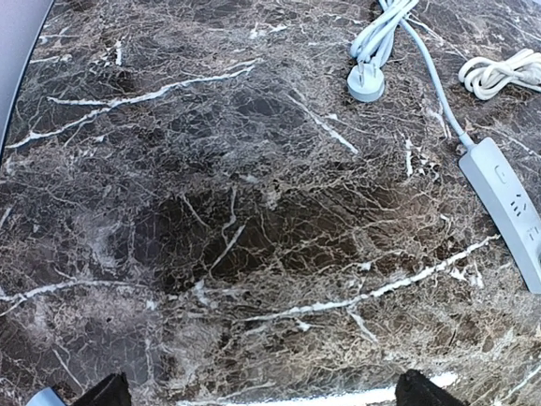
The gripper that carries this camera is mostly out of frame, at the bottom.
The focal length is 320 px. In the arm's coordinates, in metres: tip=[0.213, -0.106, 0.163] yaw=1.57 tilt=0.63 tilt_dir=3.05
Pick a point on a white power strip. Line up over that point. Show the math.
White power strip: at (485, 166)
Where the gripper would land: (254, 335)
Gap right in the picture ~ 0.221 m
Gap up in the picture ~ 0.138 m
Picture right, in the arm's axes = (cos(yaw), sin(yaw)) = (cos(1.57), sin(1.57)) = (0.001, 1.000)
Picture up, in the arm's axes = (-sin(yaw), cos(yaw)) = (-1.000, 0.001)
Move = gap right * picture right + gap up * picture up = 0.221 * (0.001, 1.000) + 0.138 * (-1.000, 0.001) = (-0.138, 0.221) m
New position = tip + move = (0.213, -0.106) + (-0.138, 0.221) = (0.075, 0.115) m
Distance to move = sqrt((-0.138)**2 + 0.221**2) = 0.261 m
Lined up to begin with (within 0.02 m)? 0.261 >= 0.02, so no
